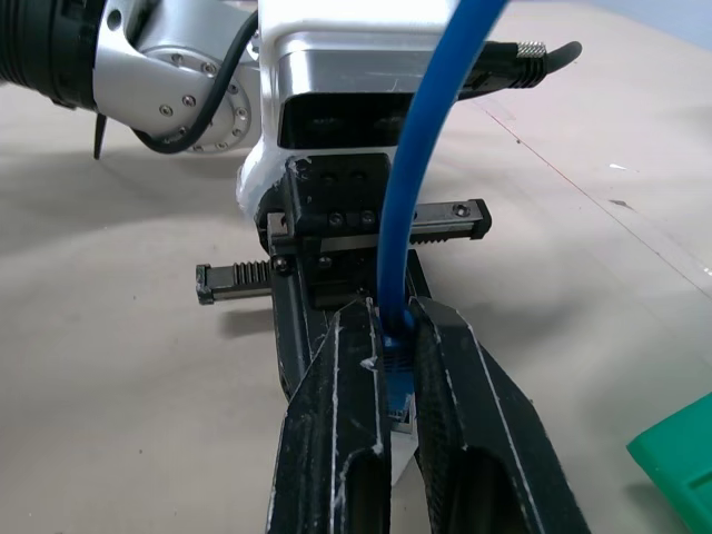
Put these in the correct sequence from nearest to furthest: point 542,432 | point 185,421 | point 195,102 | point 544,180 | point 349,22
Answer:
point 542,432 < point 349,22 < point 185,421 < point 195,102 < point 544,180

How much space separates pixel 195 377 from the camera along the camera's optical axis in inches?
5.53

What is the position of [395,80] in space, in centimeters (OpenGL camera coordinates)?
(1.0, 4.3, -10.2)

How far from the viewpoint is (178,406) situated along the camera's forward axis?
0.14m

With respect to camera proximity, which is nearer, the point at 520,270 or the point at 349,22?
the point at 349,22

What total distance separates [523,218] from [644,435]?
13.2 centimetres

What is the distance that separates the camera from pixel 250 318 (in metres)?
0.16

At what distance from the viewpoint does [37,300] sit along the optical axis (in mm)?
164

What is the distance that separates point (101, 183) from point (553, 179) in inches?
9.52

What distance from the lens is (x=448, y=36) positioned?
2.39 inches

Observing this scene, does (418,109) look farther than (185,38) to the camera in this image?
No

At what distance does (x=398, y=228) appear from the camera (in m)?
0.07

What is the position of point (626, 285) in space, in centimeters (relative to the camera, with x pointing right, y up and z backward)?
(12.2, -0.8, -19.3)

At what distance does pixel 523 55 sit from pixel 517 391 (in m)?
0.09

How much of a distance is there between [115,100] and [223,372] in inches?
4.70

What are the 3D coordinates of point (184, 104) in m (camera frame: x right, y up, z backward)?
(-0.067, 0.066, -0.176)

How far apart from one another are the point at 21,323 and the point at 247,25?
137 mm

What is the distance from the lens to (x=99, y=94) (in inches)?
6.83

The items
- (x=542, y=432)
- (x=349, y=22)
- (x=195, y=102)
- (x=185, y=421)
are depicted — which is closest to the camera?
(x=542, y=432)

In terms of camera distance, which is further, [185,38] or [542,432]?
[185,38]

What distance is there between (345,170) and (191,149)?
113 mm

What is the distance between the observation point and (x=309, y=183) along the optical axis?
0.13 m

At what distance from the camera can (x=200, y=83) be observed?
0.17 m
